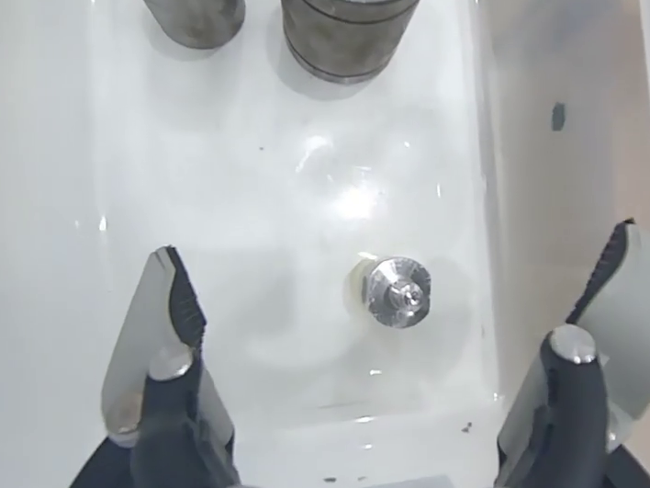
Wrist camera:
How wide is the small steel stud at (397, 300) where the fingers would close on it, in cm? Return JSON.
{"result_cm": 2.6}
